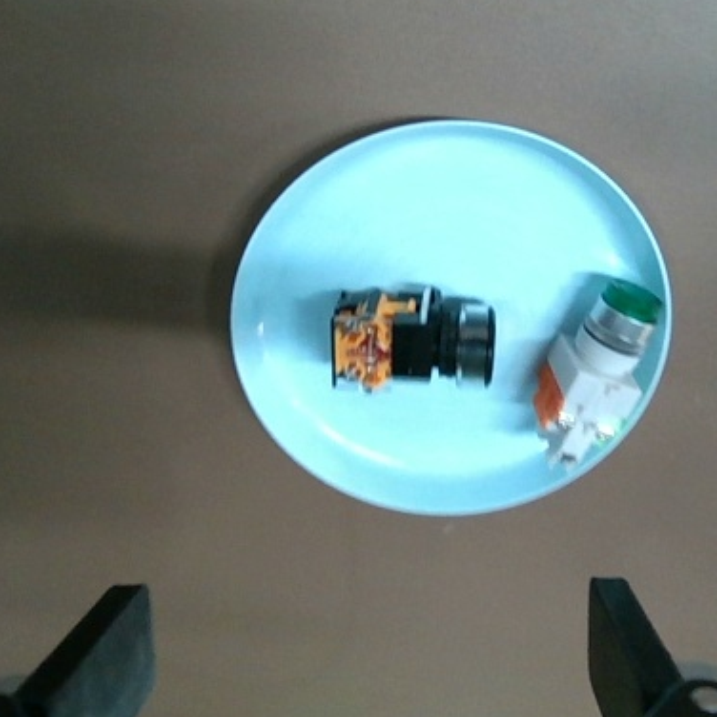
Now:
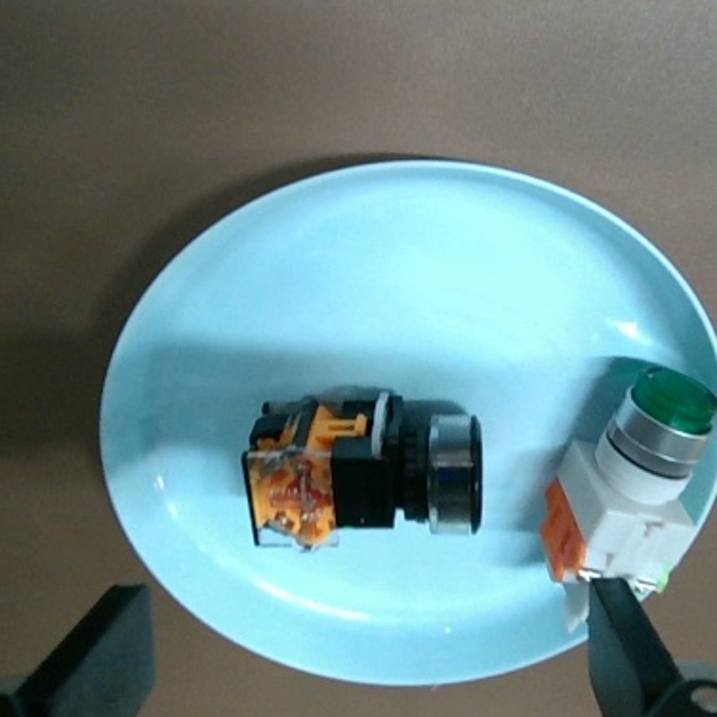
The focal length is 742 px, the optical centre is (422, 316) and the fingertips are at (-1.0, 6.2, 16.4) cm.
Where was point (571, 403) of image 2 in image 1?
[559, 305]
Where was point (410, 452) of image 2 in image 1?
[446, 327]
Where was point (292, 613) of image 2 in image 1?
[347, 454]
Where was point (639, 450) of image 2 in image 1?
[605, 333]
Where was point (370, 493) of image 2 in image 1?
[417, 351]
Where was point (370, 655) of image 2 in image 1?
[404, 491]
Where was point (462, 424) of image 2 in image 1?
[482, 311]
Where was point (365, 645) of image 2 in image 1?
[400, 484]
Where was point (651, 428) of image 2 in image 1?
[614, 318]
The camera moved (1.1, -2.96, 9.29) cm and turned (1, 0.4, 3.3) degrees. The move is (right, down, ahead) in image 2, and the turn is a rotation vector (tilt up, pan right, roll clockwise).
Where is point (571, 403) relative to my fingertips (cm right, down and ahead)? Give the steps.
Same point in image 1: (559, 305)
Lens distortion: small
With the camera's turn undone = (559, 305) rotated by (-1, -0.4, -3.3) degrees = (553, 310)
Disparity in y = 310 - 403 = -93 px
Pixels from centre = 310 - 316 = -6 px
Depth = (focal length × move down - pixels from centre × move ahead) / disparity = (742 × (-2.96) - (-6) × 9.29) / (-93) = (-2196.32 - (-55.74)) / (-93) = -2140.58 / (-93) = 23.0 cm
Right of the camera = (x - centre x) × depth / focal length = (571 - 422) × 23.0 / 742 = 4.6 cm
Down from the camera = (y - centre y) × depth / focal length = (403 - 316) × 23.0 / 742 = 2.7 cm
From the fingertips = (right, down, depth) - fingertips = (4.6, 2.7, 23.0) - (-1.0, 6.2, 16.4) = (5.6, -3.5, 6.6) cm
Would the fingertips close on that exact spot? no
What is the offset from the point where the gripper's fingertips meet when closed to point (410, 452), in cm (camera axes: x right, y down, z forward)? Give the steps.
Same point in image 1: (446, 327)
Lens distortion: small
With the camera's turn undone = (446, 327) rotated by (-1, -0.4, -3.3) degrees = (442, 339)
Disparity in y = 339 - 452 = -113 px
Pixels from centre = 339 - 316 = 23 px
Depth = (focal length × move down - pixels from centre × move ahead) / disparity = (742 × (-2.96) - 23 × 9.29) / (-113) = (-2196.32 - 213.67) / (-113) = -2409.99 / (-113) = 21.3 cm
Right of the camera = (x - centre x) × depth / focal length = (410 - 422) × 21.3 / 742 = -0.3 cm
Down from the camera = (y - centre y) × depth / focal length = (452 - 316) × 21.3 / 742 = 3.9 cm
From the fingertips = (right, down, depth) - fingertips = (-0.3, 3.9, 21.3) - (-1.0, 6.2, 16.4) = (0.7, -2.3, 4.9) cm
Would the fingertips close on that exact spot? no
